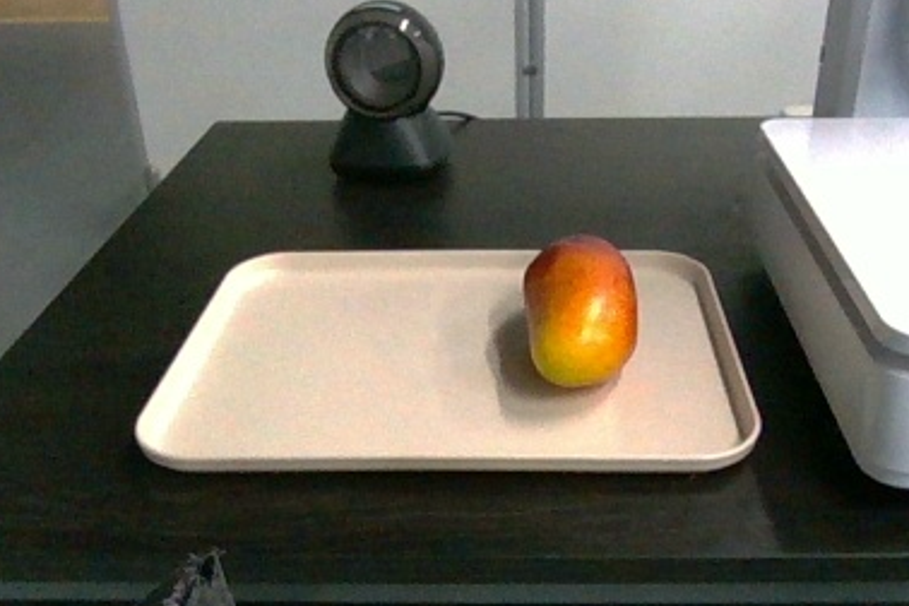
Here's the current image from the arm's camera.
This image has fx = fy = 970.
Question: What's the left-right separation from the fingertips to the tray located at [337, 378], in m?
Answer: 0.110 m left, more or less.

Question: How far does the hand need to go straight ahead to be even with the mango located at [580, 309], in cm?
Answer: It's 35.6 cm.

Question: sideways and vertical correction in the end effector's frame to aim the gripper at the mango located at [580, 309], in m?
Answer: Move 0.019 m right and 0.160 m down.

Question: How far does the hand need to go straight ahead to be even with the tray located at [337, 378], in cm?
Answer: 36.7 cm from the fingertips.

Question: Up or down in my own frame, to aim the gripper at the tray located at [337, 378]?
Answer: Shift down.

